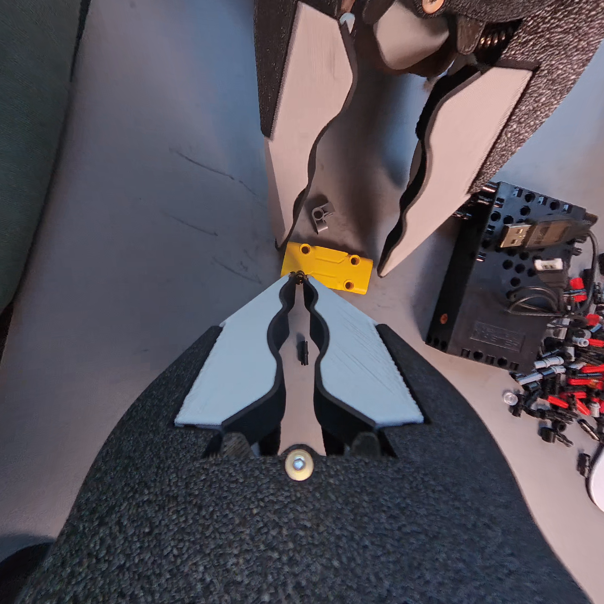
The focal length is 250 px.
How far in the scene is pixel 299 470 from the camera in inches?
2.05

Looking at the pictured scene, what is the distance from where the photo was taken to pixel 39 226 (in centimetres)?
15.7

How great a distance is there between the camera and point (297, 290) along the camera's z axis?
169 mm

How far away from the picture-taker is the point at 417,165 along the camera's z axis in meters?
0.132

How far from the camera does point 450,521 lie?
0.044 metres

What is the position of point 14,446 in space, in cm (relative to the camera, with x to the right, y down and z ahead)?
(-18.9, 9.5, 16.7)

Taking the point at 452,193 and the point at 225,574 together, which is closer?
the point at 225,574

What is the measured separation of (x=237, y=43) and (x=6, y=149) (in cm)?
14.0

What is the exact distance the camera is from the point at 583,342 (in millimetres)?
174

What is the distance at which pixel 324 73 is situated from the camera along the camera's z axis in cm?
9.0

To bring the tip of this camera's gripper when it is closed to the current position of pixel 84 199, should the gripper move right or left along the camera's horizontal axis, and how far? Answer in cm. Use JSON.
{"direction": "left", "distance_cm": 13.5}

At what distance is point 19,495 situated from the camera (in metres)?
0.170

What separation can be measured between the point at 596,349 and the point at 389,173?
19.1 centimetres

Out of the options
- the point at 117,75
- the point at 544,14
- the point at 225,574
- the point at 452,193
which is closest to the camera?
the point at 225,574

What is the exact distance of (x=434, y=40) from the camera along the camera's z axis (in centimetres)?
9.4

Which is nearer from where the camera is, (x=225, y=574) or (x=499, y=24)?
(x=225, y=574)

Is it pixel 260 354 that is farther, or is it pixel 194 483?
pixel 260 354

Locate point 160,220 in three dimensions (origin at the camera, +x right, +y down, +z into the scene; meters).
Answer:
(-0.090, -0.051, 0.160)

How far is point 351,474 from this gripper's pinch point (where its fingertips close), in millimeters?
114

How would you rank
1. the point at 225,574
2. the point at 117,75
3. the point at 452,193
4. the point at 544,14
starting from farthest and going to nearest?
the point at 117,75, the point at 452,193, the point at 544,14, the point at 225,574

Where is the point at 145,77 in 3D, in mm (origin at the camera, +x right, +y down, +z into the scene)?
(-94, -135, 153)

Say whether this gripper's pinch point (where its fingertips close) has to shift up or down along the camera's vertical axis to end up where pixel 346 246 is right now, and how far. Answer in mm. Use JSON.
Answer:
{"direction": "up", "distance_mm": 22}

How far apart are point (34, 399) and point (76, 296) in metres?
0.074

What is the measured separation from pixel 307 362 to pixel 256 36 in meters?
0.157

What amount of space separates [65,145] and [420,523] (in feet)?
0.781

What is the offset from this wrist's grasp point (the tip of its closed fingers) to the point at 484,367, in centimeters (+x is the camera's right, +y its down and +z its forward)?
(13.0, 6.1, 2.8)

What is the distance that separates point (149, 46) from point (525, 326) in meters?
0.281
